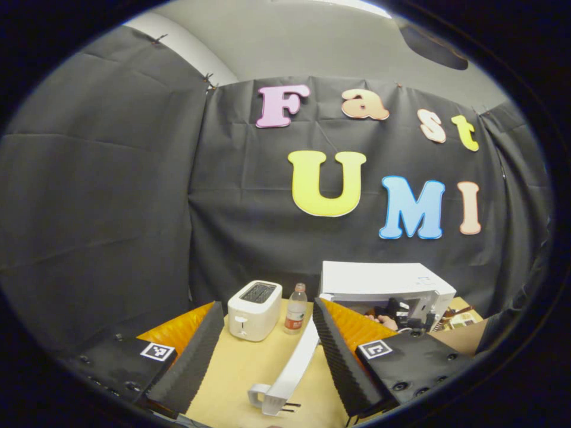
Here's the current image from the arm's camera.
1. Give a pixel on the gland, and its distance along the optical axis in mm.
Not in frame.
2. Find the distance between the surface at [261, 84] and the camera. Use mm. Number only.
872
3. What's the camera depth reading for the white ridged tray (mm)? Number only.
Not in this picture.
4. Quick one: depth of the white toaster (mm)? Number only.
531
